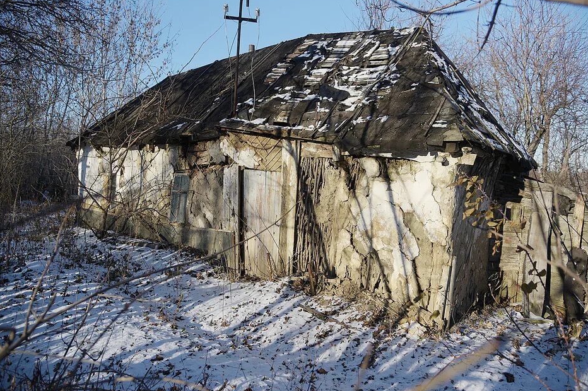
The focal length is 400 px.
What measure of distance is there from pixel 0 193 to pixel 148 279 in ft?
21.0

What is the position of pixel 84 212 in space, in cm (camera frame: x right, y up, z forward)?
(-573, -47, 1120)

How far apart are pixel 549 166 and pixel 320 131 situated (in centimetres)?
1216

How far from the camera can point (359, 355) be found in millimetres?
4824

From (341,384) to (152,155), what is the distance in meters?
6.96

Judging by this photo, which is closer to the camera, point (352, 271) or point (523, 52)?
point (352, 271)

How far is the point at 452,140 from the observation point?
500cm

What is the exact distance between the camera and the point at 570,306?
614 cm

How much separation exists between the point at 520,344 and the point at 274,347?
10.8 feet

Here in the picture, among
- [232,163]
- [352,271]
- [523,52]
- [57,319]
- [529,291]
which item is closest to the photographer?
[529,291]

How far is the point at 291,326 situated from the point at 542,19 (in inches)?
586

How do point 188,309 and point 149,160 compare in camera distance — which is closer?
point 188,309

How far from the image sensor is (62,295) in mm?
5729

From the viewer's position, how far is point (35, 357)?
4.15 metres

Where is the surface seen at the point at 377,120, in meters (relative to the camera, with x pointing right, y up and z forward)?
(1.24, 1.12, 5.94)

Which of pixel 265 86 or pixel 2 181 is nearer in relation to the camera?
pixel 265 86

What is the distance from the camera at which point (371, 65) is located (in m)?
7.40

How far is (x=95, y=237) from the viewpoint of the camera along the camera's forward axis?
31.7 ft

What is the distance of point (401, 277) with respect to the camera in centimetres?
568

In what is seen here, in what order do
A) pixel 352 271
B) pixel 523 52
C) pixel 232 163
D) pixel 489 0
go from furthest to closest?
1. pixel 523 52
2. pixel 232 163
3. pixel 352 271
4. pixel 489 0

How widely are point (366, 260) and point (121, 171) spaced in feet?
22.7

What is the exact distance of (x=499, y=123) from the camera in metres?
7.25

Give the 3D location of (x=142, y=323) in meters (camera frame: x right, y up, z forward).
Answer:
(-1.94, -1.64, 5.23)
